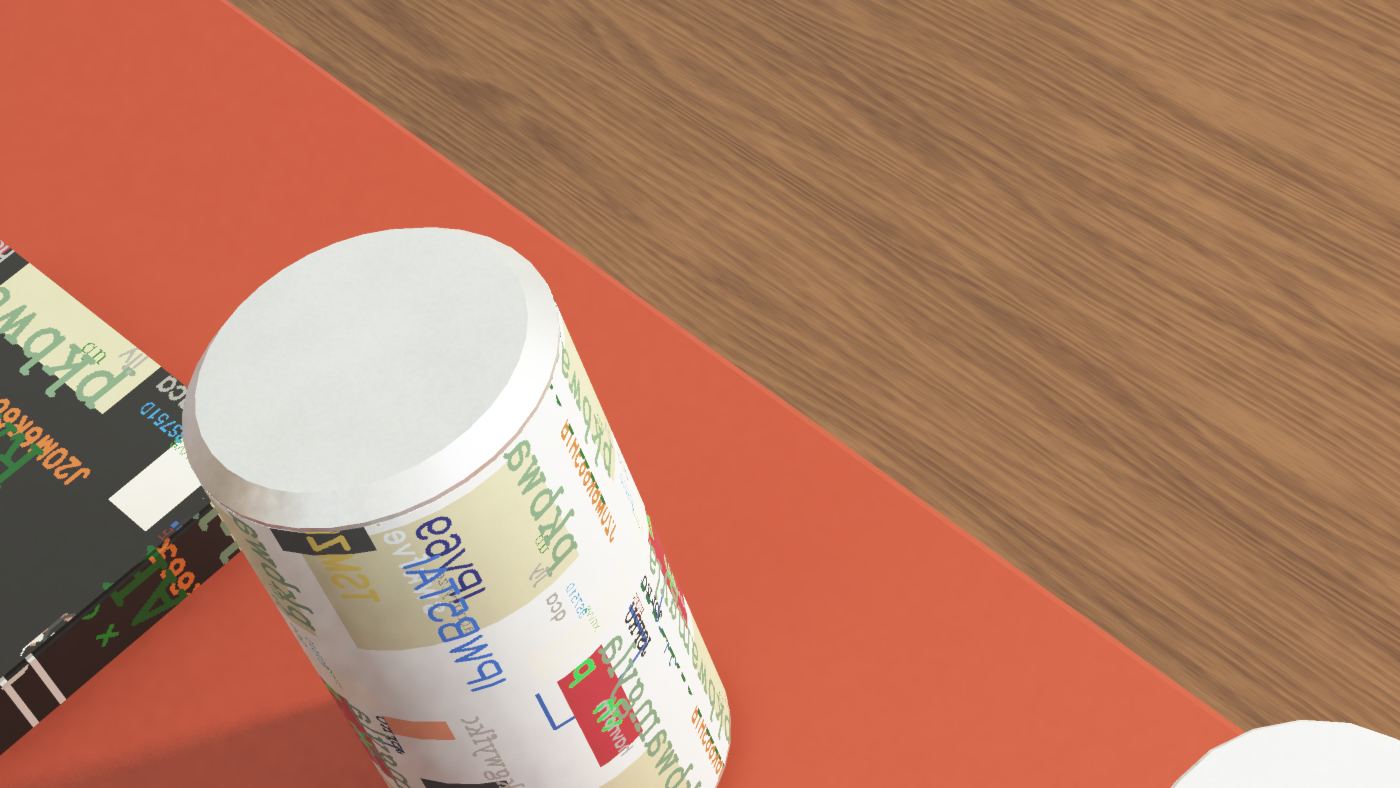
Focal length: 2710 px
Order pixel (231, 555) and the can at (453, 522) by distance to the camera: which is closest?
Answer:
the can at (453, 522)
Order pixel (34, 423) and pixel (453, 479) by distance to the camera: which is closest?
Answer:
pixel (453, 479)
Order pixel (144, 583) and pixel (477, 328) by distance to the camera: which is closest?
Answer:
pixel (477, 328)
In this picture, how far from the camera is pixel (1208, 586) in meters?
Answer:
1.277 m
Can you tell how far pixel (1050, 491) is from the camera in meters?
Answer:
1.339 m
